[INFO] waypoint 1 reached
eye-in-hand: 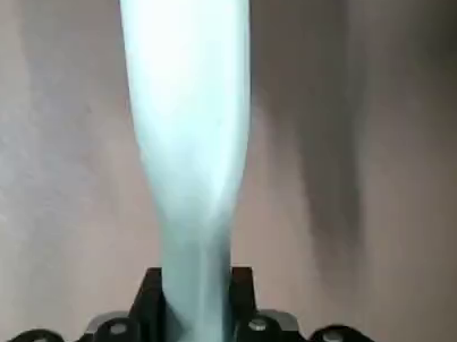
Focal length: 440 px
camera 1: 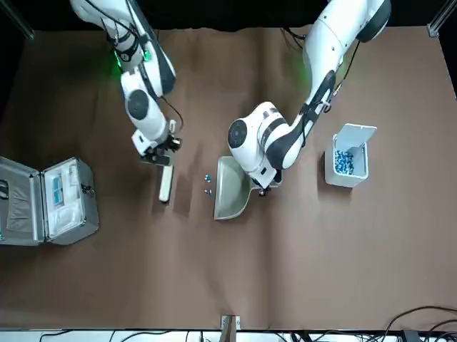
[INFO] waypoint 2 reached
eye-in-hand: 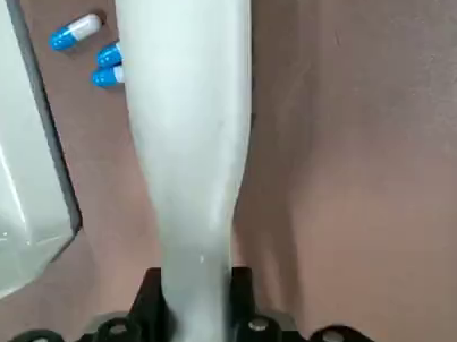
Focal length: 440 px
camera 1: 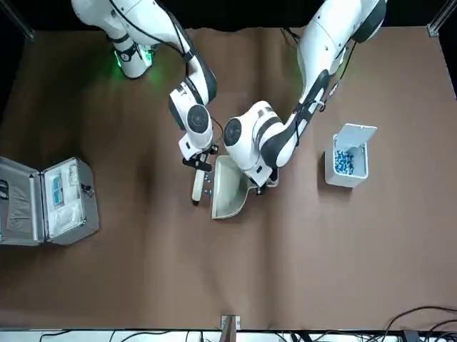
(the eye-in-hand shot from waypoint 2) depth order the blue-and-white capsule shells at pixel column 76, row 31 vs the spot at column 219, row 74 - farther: The blue-and-white capsule shells at pixel column 76, row 31
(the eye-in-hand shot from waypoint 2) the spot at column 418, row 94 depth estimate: 0.190m
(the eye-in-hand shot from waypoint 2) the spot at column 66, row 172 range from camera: 0.185m
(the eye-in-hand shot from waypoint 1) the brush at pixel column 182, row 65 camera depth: 0.103m
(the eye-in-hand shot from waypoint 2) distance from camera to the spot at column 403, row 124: 0.194m
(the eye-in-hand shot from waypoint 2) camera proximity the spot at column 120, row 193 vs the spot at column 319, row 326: The spot at column 120, row 193
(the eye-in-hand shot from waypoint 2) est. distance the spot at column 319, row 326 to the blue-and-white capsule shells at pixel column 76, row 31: 0.181m
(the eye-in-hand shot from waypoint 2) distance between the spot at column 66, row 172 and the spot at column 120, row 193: 0.024m
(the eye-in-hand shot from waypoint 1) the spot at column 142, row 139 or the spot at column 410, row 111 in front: The spot at column 142, row 139
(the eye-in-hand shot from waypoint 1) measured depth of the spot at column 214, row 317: 0.130m
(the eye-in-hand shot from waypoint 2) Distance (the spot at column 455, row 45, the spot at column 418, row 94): 0.025m
